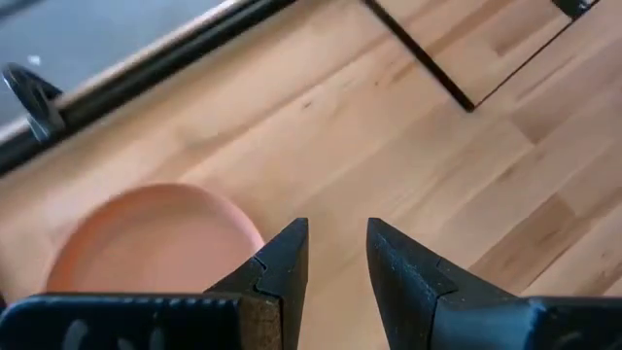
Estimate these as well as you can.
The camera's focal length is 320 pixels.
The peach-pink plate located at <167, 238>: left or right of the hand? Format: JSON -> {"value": "left"}
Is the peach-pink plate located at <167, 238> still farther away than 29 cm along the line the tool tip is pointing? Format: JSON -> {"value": false}
